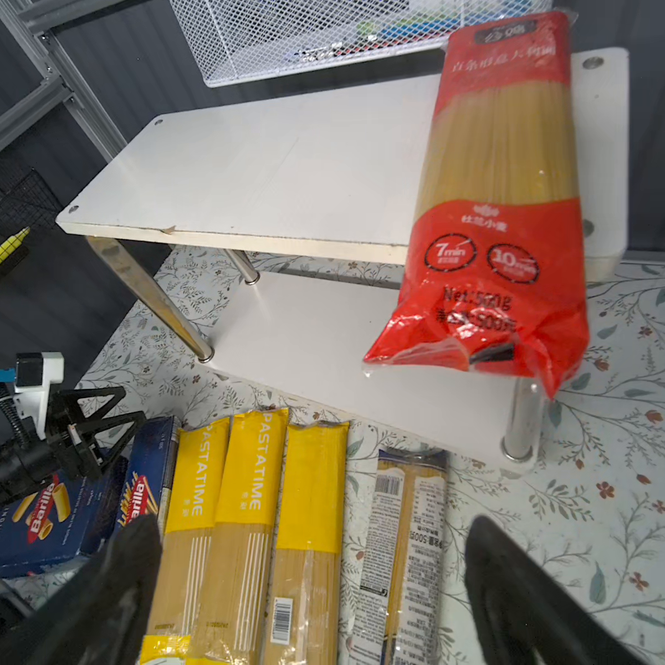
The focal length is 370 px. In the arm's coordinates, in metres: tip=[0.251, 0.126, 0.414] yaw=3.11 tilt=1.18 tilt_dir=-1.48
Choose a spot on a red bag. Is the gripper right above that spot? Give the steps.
Red bag: pixel (491, 301)
Where the gripper would land: (422, 624)
Offset right in the image: about 0.068 m
Offset up in the image: about 0.073 m
Image right, in the arm's axes = (cos(yaw), sin(yaw)) = (cos(3.11), sin(3.11)) = (-1.000, 0.032)
Image up, in the arm's axes = (-sin(yaw), cos(yaw)) = (-0.032, -1.000)
Move = offset right * image right + offset up * image up = 0.068 * (-1.000, 0.032) + 0.073 * (-0.032, -1.000) = (-0.070, -0.071) m
Goal = tip + move = (0.251, 0.126) + (-0.070, -0.071) = (0.181, 0.055) m
Length of the move = sqrt((-0.070)^2 + (-0.071)^2) = 0.100 m
Lined up (within 0.02 m)? 0.100 >= 0.02, so no
